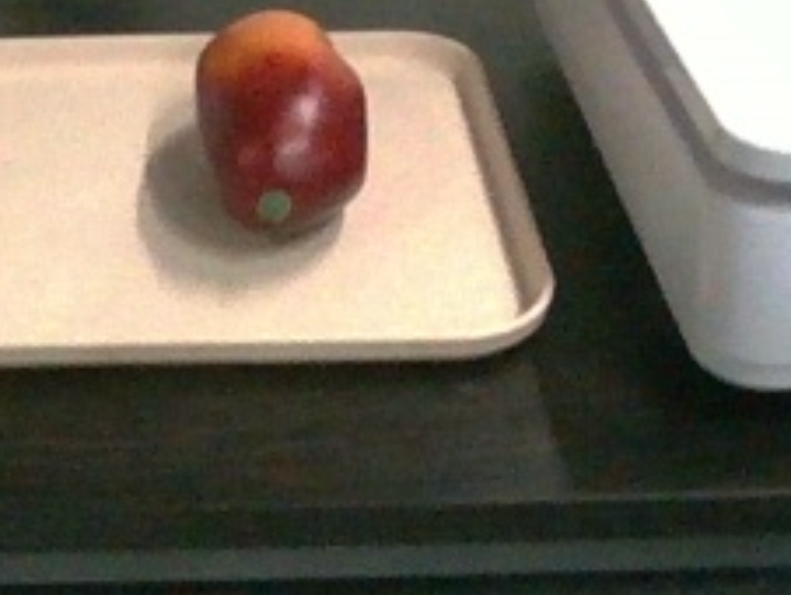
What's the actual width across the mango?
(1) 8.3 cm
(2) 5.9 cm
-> (2)
